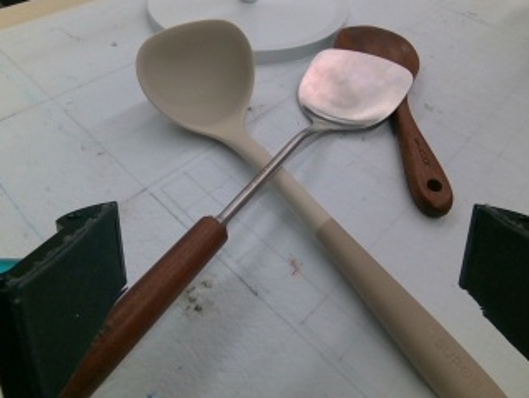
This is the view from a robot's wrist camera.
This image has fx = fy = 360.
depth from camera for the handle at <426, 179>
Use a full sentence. From the viewpoint of this photo, the handle at <426, 179> is 22.8 cm away.
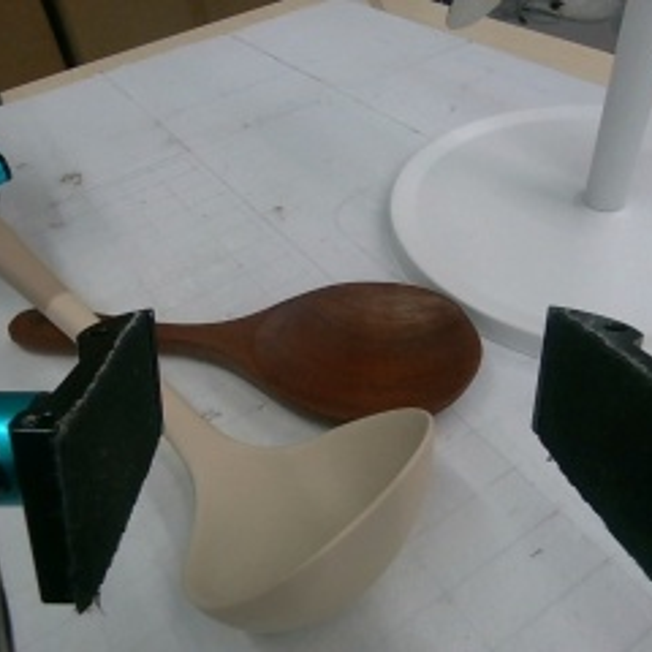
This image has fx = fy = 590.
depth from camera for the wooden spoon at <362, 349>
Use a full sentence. From the viewpoint of this photo, the wooden spoon at <362, 349> is 24.2 cm away.
